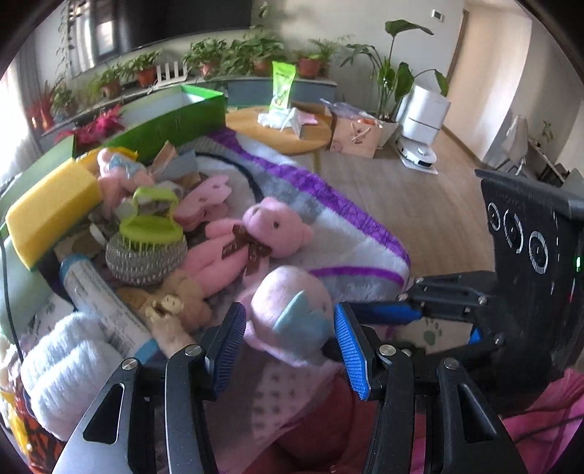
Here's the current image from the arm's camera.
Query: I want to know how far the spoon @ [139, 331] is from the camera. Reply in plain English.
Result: This photo doesn't show any spoon.
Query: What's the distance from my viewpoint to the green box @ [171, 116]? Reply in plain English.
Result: The depth of the green box @ [171, 116] is 27.7 cm.
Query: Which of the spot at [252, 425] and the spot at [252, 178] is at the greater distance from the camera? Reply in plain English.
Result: Of the spot at [252, 425] and the spot at [252, 178], the one with the larger depth is the spot at [252, 178].
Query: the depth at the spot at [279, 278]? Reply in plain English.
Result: The camera's distance to the spot at [279, 278] comes out to 12.2 cm.
